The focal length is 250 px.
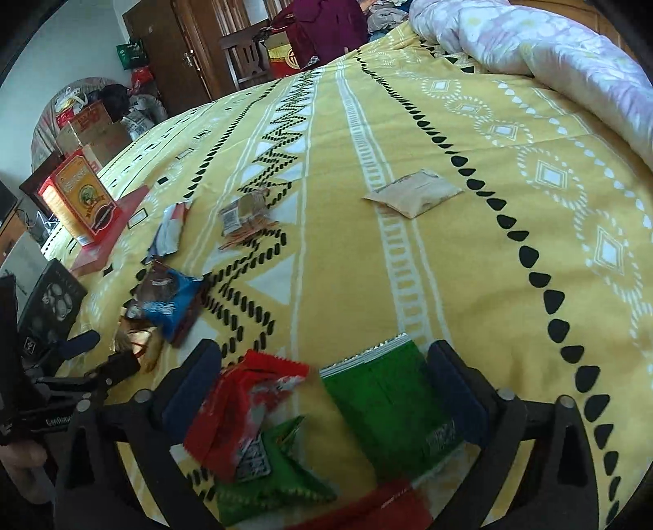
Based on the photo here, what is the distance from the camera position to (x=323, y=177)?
0.740 ft

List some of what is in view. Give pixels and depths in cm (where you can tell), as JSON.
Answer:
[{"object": "red crinkled wrapper", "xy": [241, 408], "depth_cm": 9.0}, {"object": "flat green packet", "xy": [392, 404], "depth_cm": 9.1}, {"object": "pale flat sachet", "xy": [412, 194], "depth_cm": 17.8}, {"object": "pale folded quilt", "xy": [551, 53]}]

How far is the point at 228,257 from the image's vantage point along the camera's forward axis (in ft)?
0.613

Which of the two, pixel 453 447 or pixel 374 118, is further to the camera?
pixel 374 118

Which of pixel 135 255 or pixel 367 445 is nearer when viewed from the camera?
pixel 367 445

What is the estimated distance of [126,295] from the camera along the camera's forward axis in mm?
190

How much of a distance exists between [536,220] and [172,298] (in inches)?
10.59

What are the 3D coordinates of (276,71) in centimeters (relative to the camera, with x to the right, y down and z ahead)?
(-30.4, -122.9, 115.9)

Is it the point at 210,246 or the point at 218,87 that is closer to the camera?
the point at 210,246

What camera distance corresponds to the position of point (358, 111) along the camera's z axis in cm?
32.1

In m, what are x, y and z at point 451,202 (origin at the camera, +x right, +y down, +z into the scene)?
(0.094, -0.052, 0.166)

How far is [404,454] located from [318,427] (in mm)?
41

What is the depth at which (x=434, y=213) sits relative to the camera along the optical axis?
0.163m

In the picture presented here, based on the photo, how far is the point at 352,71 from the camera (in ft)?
1.936

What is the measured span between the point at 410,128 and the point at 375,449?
313mm

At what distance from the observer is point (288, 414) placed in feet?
0.340

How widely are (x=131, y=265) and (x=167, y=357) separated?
15.0 cm

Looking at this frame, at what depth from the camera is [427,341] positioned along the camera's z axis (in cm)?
11.2
